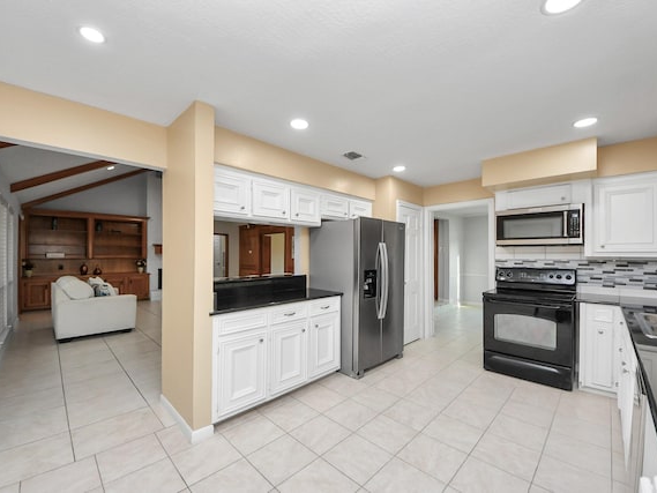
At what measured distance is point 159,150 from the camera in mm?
2569

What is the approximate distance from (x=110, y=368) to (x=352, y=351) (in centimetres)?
278

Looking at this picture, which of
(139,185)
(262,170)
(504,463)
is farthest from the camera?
(139,185)

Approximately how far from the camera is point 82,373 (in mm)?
3333

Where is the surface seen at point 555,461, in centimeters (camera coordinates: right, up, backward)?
(148, -140, -197)

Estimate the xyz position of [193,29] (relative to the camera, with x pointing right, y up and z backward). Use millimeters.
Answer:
(-674, 1085, -1516)

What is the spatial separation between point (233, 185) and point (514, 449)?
2.96 m

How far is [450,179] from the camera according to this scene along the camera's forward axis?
14.5 ft

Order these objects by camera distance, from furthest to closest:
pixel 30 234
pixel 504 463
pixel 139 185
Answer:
pixel 139 185 → pixel 30 234 → pixel 504 463

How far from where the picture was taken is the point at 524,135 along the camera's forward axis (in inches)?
111

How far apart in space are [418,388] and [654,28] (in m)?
2.99

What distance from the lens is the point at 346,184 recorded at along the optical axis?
393 cm

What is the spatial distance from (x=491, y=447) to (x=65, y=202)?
9.23m

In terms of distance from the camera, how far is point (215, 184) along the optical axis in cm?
262

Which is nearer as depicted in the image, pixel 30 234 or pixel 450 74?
pixel 450 74

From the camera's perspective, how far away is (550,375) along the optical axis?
9.80ft

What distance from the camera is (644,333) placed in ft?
6.15

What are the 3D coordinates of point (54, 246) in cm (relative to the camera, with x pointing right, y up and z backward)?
(-636, 0, -706)

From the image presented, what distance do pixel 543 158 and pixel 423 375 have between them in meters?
2.61

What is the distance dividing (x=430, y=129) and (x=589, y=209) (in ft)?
6.36

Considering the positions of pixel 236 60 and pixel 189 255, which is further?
pixel 189 255

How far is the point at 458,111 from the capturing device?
7.82 feet
